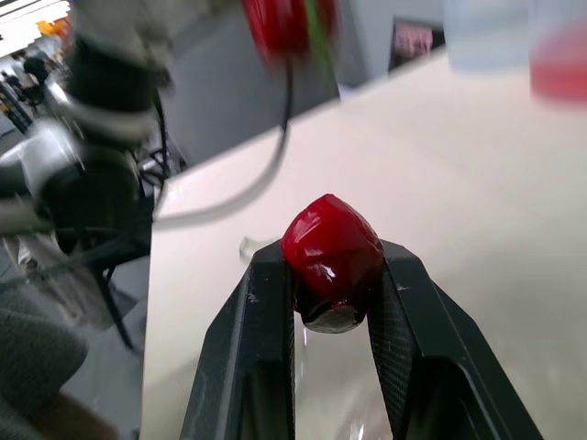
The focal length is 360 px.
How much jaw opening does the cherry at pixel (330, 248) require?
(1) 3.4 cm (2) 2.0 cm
(2)
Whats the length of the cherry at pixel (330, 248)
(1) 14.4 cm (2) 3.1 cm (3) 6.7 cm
(2)
